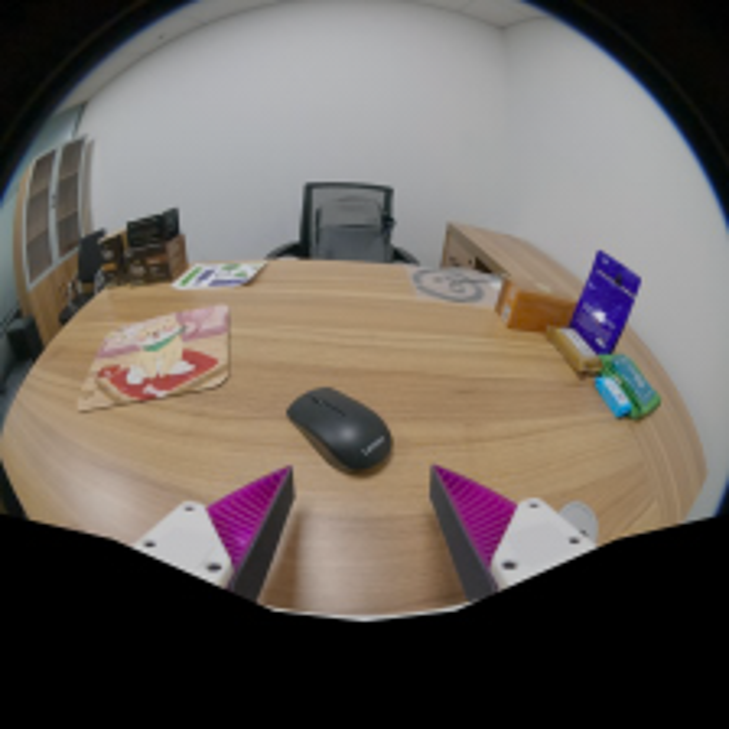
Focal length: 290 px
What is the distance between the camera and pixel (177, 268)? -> Around 21.1 in.
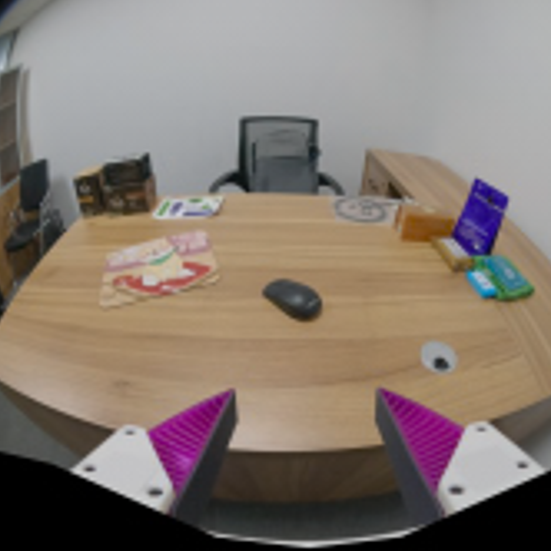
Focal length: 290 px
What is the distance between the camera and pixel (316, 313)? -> Around 18.8 in.
